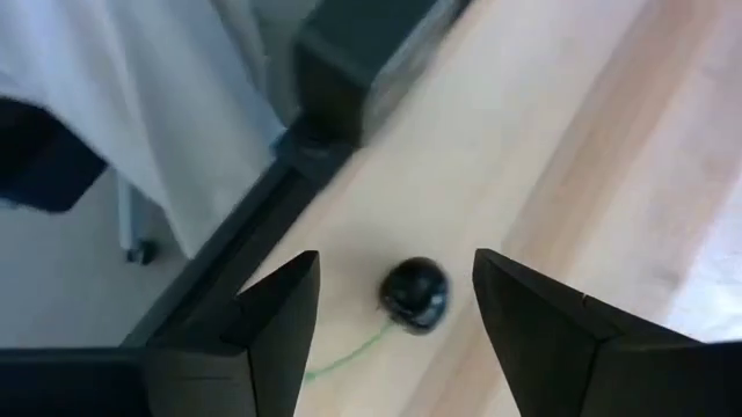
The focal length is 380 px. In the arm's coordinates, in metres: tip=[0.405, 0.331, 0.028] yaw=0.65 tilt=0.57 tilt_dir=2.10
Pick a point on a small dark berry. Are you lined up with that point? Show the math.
Small dark berry: at (416, 294)
Going straight down, the gripper lands at: (390, 274)
Error right in the picture ≈ 0.009 m
Error up in the picture ≈ -0.007 m
Picture right, in the arm's axes = (cos(yaw), sin(yaw)) = (cos(0.65), sin(0.65)) = (0.796, 0.605)
Picture up, in the arm's axes = (-sin(yaw), cos(yaw)) = (-0.605, 0.796)
Move = error right × picture right + error up × picture up = 0.009 × (0.796, 0.605) + (-0.007) × (-0.605, 0.796) = (0.011, 0.000) m
Goal = tip + move = (0.405, 0.331) + (0.011, 0.000) = (0.416, 0.331) m
Distance to move = √(0.011² + 0.000²) = 0.011 m
Lined up (within 0.02 m)? 0.011 < 0.02, so yes
